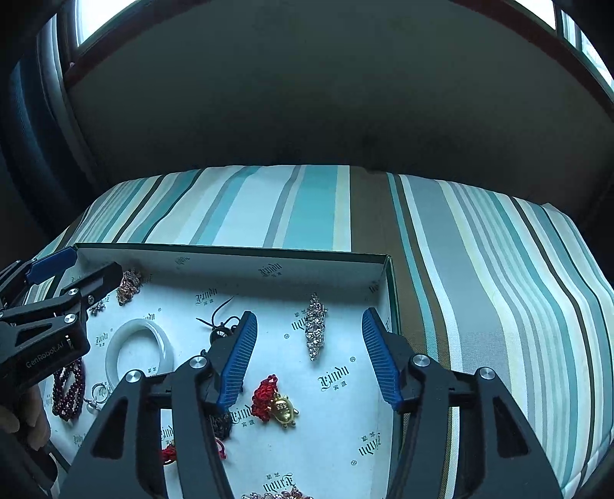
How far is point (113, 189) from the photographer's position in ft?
1.099

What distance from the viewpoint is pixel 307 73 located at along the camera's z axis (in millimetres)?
362

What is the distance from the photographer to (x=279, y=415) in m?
0.109

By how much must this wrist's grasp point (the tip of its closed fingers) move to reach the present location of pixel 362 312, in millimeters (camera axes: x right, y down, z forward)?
(34, 0, 23)

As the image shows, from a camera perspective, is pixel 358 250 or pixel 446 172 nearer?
pixel 358 250

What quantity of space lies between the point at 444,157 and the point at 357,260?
508mm

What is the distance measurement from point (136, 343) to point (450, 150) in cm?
65.6

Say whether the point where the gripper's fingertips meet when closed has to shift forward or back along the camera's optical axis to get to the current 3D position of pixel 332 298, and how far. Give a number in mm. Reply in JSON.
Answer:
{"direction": "forward", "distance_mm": 30}

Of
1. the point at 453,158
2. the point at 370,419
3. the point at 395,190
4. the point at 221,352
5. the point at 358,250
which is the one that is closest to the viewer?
the point at 221,352

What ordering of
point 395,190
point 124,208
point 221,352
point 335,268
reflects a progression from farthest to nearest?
point 124,208, point 395,190, point 335,268, point 221,352

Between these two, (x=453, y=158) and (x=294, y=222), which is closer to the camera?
(x=294, y=222)

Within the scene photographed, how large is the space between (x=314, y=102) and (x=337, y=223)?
0.348 meters

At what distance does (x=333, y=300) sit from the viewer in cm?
15.9

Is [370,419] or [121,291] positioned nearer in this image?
[370,419]

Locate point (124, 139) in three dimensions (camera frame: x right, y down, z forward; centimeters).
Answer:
(-55.1, -35.0, 46.5)

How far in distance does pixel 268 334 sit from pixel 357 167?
24.6 centimetres

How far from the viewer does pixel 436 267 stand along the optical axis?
18.9 cm

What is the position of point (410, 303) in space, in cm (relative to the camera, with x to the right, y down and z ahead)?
(7.4, 3.4, 16.0)

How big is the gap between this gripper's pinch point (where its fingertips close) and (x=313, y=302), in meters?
0.028

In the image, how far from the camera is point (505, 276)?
0.176m

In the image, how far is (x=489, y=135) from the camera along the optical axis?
1.267 feet

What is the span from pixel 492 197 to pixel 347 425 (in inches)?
13.51

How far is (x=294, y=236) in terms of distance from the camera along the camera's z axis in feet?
0.678

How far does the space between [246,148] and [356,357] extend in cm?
53.1

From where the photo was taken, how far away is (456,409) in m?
0.105

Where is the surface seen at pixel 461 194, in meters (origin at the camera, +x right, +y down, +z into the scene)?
(0.205, -0.086, 0.261)

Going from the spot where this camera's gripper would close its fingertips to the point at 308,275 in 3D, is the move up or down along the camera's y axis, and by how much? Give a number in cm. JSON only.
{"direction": "up", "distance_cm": 2.5}
